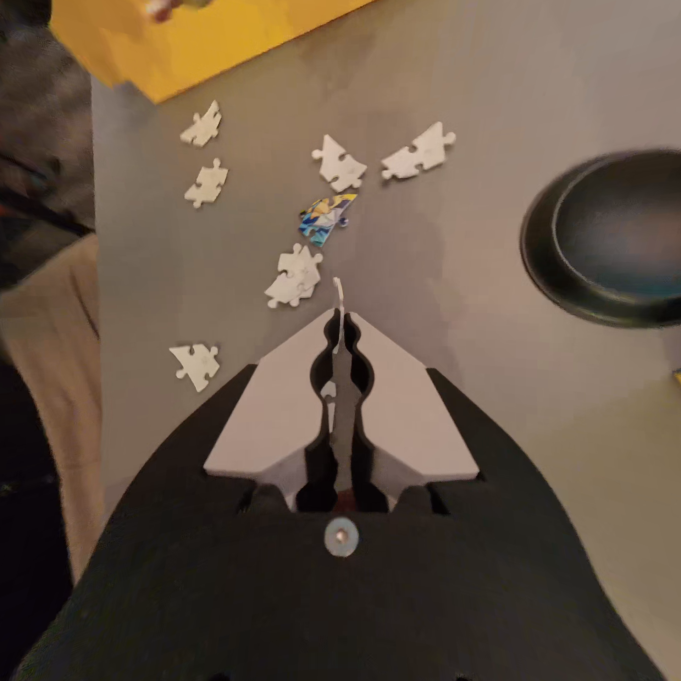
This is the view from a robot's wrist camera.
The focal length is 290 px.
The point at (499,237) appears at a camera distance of 0.16m.
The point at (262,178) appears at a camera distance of 0.21m.
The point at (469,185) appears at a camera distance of 0.17m.
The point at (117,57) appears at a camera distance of 0.22m.
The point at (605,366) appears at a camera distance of 0.13m.
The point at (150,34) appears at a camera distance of 0.21m.
